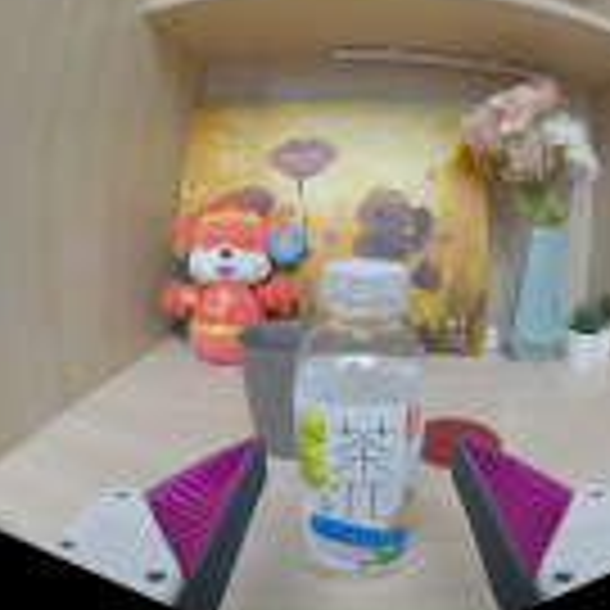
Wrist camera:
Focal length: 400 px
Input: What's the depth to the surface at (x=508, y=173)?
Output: It's 49.8 cm away.
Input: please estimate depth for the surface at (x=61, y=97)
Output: Somewhere near 31.2 cm.
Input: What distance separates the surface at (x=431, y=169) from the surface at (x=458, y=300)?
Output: 20.8 cm or so.
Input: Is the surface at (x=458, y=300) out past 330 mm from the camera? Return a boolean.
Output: true
